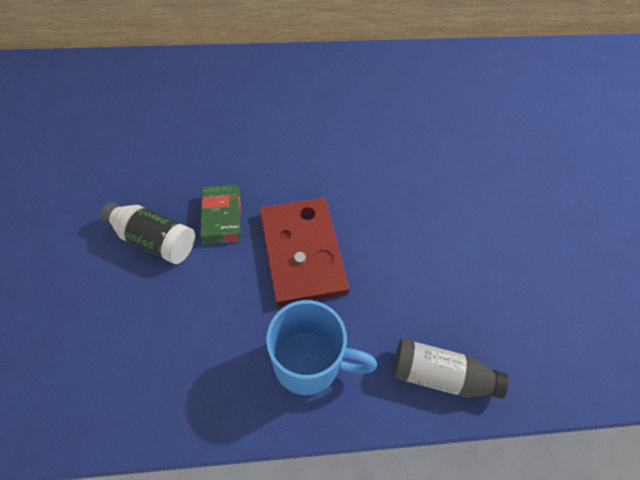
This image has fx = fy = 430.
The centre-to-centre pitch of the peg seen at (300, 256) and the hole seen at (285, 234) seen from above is 4.5cm.
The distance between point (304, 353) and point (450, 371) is 17.3cm.
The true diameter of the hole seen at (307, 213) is 2.3cm.
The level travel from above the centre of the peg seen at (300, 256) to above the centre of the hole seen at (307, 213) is 7.6cm.
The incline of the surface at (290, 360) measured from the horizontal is 0 degrees.
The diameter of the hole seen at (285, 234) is 1.6cm.
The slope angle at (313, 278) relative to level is 0 degrees.
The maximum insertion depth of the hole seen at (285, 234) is 0.6cm.
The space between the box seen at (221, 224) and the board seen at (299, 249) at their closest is 3.0cm.
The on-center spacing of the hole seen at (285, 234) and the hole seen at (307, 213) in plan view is 4.7cm.
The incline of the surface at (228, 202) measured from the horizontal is 0 degrees.
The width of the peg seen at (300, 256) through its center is 1.5cm.
